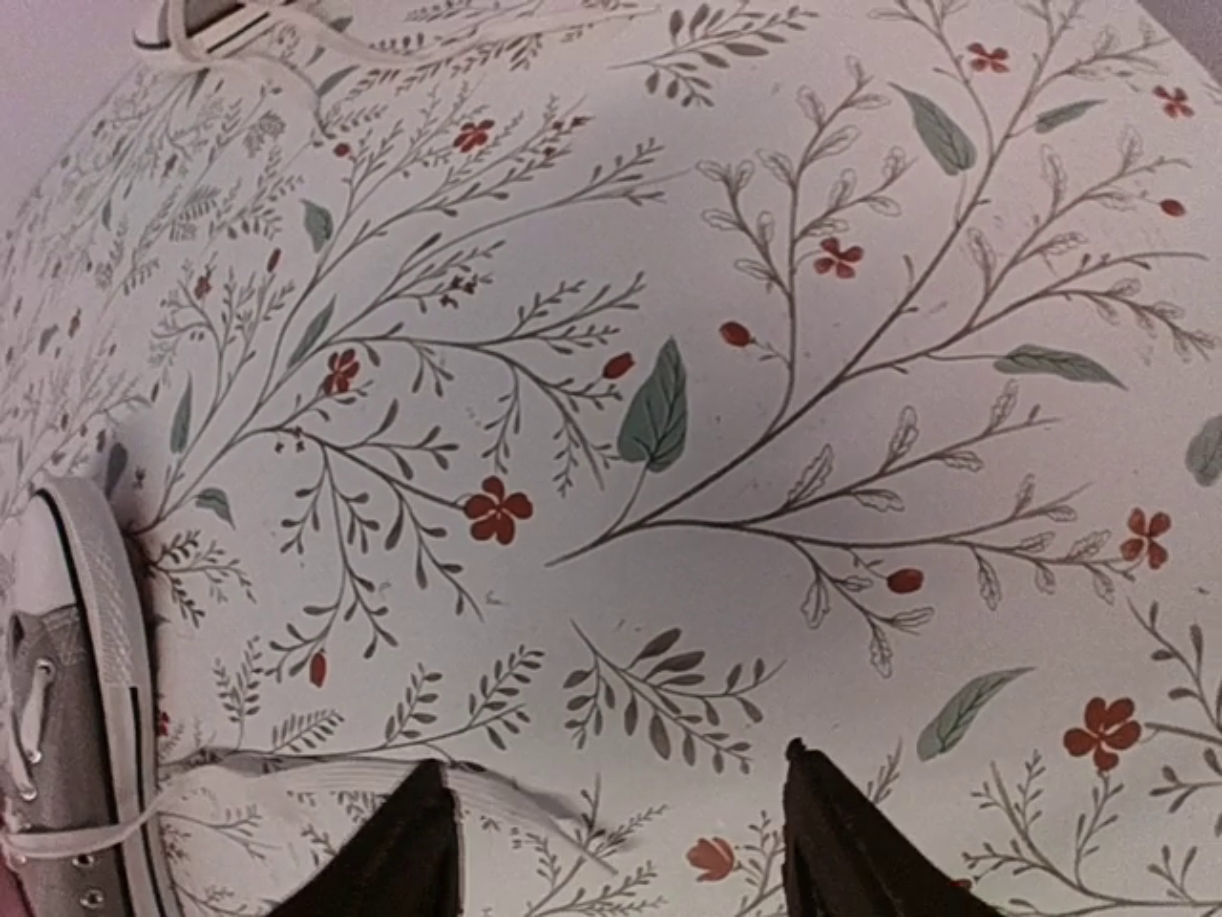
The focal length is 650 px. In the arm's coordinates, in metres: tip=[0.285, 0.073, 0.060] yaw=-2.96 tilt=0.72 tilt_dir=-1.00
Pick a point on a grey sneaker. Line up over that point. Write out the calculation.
Grey sneaker: at (73, 717)
Where the gripper would land: (693, 723)
Gap right in the picture ≈ -0.217 m
Gap up in the picture ≈ -0.022 m
Picture right, in the arm's axes = (cos(yaw), sin(yaw)) = (cos(-2.96), sin(-2.96)) = (-0.984, -0.181)
Picture up, in the arm's axes = (-sin(yaw), cos(yaw)) = (0.181, -0.984)
Move = gap right × picture right + gap up × picture up = -0.217 × (-0.984, -0.181) + (-0.022) × (0.181, -0.984) = (0.210, 0.061) m
Goal = tip + move = (0.285, 0.073) + (0.210, 0.061) = (0.495, 0.134) m
Length of the move = √(0.210² + 0.061²) = 0.219 m
Lined up before moving (within 0.02 m)? 0.219 ≥ 0.02, so no
